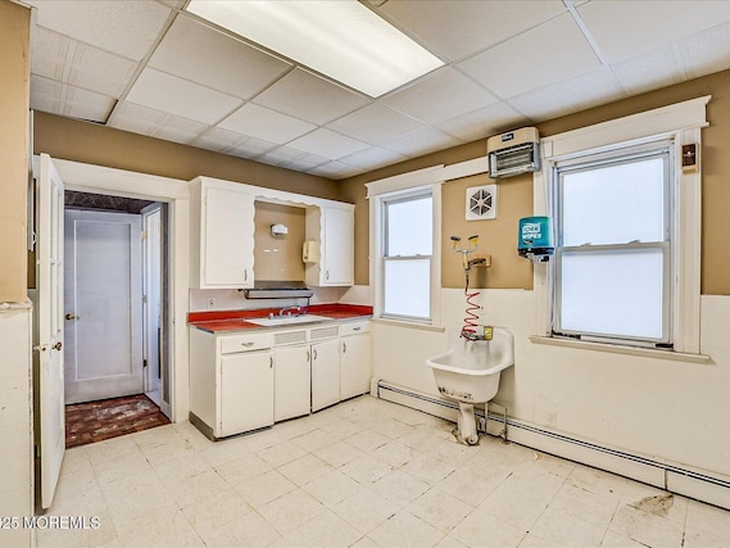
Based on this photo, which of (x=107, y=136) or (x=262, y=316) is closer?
(x=107, y=136)

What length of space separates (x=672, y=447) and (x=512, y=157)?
2320 mm

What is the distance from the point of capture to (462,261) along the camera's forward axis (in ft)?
11.3

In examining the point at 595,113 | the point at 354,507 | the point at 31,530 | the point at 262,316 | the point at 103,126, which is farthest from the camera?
the point at 262,316

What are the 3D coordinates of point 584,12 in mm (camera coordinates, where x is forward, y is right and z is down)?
(1727, 1047, -1245)

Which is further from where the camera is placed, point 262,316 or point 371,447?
point 262,316

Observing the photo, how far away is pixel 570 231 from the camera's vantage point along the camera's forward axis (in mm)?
2907

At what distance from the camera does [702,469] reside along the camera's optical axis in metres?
2.21

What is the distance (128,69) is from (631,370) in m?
3.78

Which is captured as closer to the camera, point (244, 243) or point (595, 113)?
point (595, 113)

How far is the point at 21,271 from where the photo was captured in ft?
6.02

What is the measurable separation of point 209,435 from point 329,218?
2.50 meters

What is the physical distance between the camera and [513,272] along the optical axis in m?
3.12

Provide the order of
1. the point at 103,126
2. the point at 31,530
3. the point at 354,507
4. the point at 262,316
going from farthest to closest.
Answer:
1. the point at 262,316
2. the point at 103,126
3. the point at 354,507
4. the point at 31,530

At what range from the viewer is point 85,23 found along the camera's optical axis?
1911 mm

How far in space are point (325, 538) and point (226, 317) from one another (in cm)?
247

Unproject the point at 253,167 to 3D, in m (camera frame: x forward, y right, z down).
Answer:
(4.14, -1.21, -1.17)

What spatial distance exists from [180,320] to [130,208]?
5.90ft

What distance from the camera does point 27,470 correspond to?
70.7 inches

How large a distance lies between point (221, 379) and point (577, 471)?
283 cm

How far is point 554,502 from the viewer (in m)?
2.24

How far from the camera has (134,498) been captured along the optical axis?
2.38 m

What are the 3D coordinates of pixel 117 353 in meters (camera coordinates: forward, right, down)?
(4.44, -2.85, 0.92)
